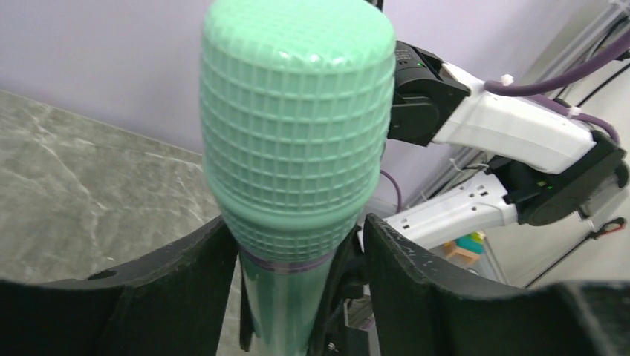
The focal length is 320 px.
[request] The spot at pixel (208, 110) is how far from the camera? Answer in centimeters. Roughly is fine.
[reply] I'd estimate 7 centimeters.
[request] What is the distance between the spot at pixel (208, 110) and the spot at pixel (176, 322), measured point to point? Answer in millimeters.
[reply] Close to 51 millimeters.
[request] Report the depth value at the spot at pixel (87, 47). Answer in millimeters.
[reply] Roughly 540 millimeters.
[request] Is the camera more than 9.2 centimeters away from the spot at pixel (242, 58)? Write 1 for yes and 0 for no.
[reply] 0
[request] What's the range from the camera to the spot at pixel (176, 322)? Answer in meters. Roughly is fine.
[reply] Estimated at 0.08 meters.
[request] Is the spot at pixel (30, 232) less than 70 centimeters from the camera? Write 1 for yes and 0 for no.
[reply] 1
